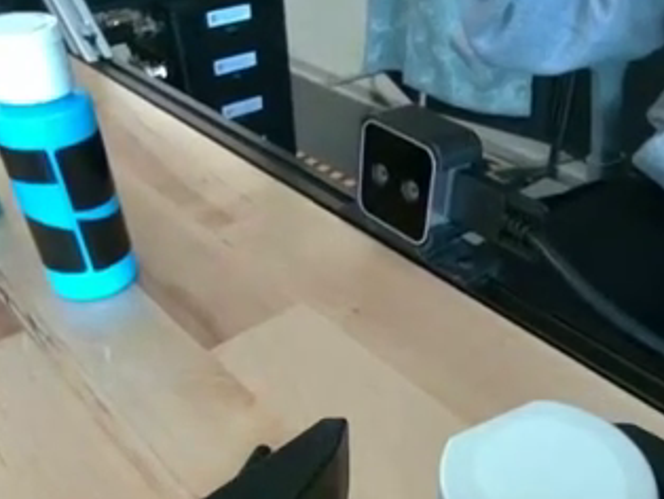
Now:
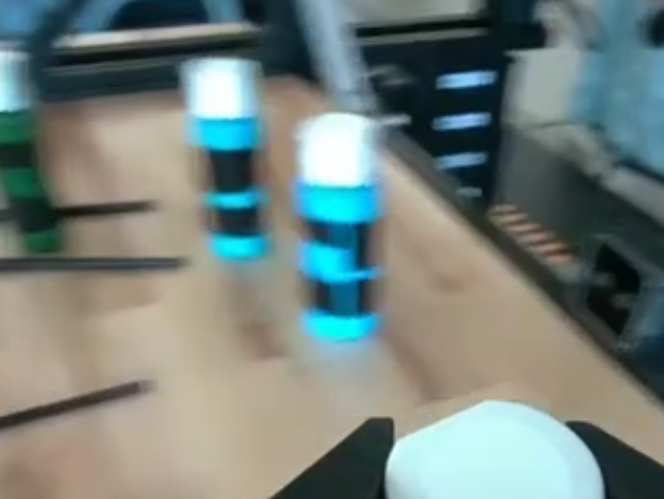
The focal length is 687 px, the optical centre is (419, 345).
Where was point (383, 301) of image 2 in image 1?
[137, 244]
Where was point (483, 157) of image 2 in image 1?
[261, 101]
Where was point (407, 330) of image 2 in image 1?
[176, 273]
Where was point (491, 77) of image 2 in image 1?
[252, 8]
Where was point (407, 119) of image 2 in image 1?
[162, 69]
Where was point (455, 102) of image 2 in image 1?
[220, 43]
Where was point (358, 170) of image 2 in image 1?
[52, 79]
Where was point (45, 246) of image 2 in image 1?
out of view
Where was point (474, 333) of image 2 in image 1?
[257, 262]
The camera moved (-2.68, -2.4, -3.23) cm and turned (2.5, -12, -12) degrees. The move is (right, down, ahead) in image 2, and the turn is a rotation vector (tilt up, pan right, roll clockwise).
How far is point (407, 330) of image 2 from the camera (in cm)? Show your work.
In image 1: (176, 273)
Lens distortion: small
Without the rotation = (176, 273) rotated by (-2.5, 12, 12) degrees = (344, 274)
Disparity in x = 344 − 407 = -63 px
Pixels from centre = 344 − 419 = -75 px
Depth = (focal length × move right − pixels from centre × move ahead) / disparity = (687 × (-2.68) − (-75) × (-3.23)) / (-63) = (-1841.16 − 242.25) / (-63) = -2083.41 / (-63) = 33.1 cm
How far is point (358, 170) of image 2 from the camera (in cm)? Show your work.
In image 1: (52, 79)
Lens distortion: small
Without the rotation = (52, 79) rotated by (-2.5, 12, 12) degrees = (277, 81)
Disparity in y = 81 − 170 = -89 px
Pixels from centre = 81 − 345 = -264 px
Depth = (focal length × move down − pixels from centre × move ahead) / disparity = (687 × (-2.4) − (-264) × (-3.23)) / (-89) = (-1648.8 − 852.72) / (-89) = -2501.52 / (-89) = 28.1 cm
